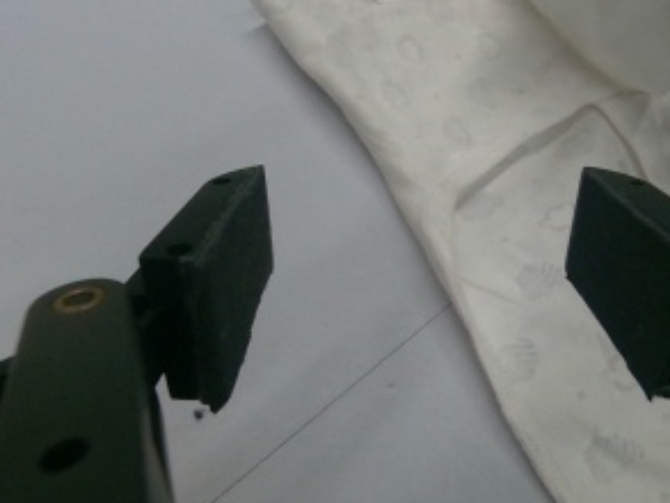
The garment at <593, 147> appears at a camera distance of 21.1 centimetres.
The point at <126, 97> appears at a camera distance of 21.1 centimetres.
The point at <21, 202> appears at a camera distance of 18.4 centimetres.
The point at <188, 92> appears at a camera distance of 21.5 centimetres.
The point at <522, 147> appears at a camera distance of 21.4 centimetres.
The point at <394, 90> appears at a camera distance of 21.9 centimetres.
